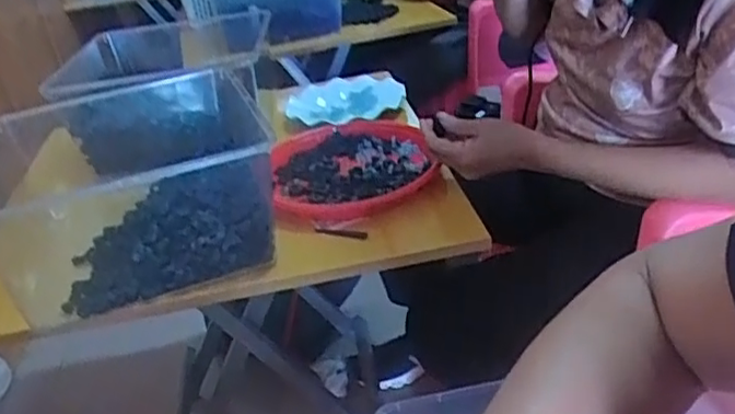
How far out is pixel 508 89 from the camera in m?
1.187

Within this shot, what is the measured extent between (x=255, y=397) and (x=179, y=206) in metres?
0.647

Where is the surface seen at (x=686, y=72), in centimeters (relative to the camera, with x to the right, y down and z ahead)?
(32.5, -13.7, 70.0)

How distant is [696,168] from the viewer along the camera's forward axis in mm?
690

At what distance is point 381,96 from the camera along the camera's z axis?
110.9 cm

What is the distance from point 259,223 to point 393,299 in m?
0.471

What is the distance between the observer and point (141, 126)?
954 mm

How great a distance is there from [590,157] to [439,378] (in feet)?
1.923

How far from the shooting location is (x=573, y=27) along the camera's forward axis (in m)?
0.826

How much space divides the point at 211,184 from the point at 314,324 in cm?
53.9

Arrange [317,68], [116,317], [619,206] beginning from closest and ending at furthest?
[116,317]
[619,206]
[317,68]

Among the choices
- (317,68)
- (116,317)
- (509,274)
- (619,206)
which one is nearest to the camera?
(116,317)

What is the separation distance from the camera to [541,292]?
985 millimetres

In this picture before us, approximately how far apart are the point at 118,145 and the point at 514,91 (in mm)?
651

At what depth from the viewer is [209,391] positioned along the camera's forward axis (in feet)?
4.259

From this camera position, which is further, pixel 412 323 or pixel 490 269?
pixel 412 323

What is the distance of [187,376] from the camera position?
1.289 meters

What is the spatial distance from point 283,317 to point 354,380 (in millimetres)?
174

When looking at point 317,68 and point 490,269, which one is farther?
point 317,68

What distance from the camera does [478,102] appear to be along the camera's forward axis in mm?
1498

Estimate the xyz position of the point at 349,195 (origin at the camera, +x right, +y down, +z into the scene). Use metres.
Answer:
(-0.022, -0.014, 0.829)

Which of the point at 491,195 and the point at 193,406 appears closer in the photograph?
the point at 491,195

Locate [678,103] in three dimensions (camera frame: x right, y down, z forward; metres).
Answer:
(0.326, -0.108, 0.720)
